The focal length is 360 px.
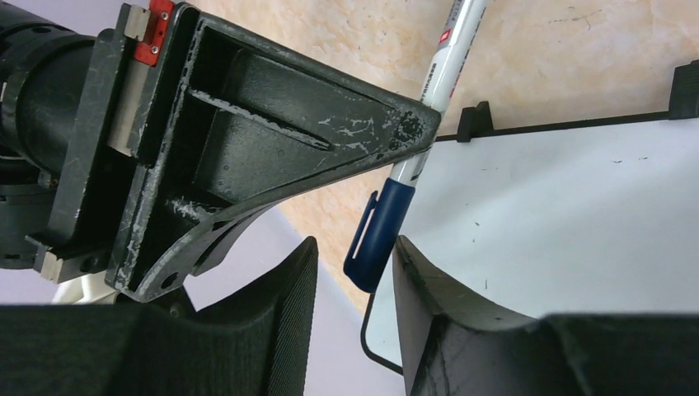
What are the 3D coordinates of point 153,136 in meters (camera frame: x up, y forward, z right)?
(0.019, 0.110, -0.063)

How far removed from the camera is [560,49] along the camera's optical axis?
0.26 meters

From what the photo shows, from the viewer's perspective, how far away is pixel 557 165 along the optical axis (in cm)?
25.1

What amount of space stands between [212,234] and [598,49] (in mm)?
275

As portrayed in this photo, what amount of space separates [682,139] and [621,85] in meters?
0.06

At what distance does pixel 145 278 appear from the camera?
0.12 meters

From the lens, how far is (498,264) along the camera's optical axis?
10.16 inches

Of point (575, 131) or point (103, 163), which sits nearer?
point (103, 163)

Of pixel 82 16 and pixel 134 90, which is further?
pixel 82 16

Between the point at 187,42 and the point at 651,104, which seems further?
the point at 651,104

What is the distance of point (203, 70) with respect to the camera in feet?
0.37

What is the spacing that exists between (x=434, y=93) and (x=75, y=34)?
0.14 metres

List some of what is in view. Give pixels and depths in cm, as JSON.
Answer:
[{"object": "marker", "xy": [449, 62], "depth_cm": 11.0}]

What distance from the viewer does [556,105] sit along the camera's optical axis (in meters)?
0.28

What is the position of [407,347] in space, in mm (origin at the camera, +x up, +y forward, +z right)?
(-44, 105, 16)

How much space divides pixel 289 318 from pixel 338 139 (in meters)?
0.06

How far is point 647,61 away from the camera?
0.23 meters

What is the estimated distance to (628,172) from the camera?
0.22m
